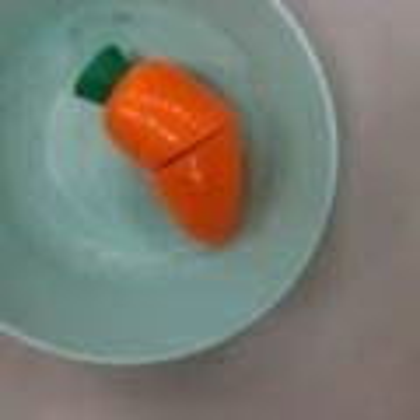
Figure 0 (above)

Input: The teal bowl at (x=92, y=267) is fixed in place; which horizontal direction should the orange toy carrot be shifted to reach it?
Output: Left
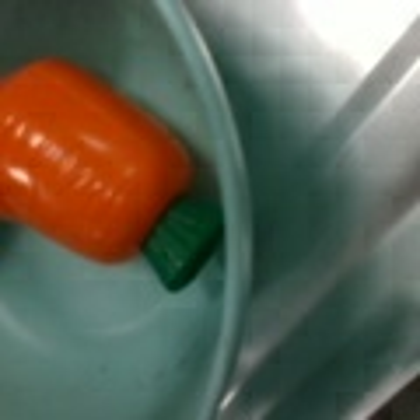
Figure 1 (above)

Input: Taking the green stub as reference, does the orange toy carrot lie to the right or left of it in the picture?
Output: Left
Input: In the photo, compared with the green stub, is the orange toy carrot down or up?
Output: Up
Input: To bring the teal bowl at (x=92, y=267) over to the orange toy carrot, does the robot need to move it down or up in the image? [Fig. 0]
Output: Up
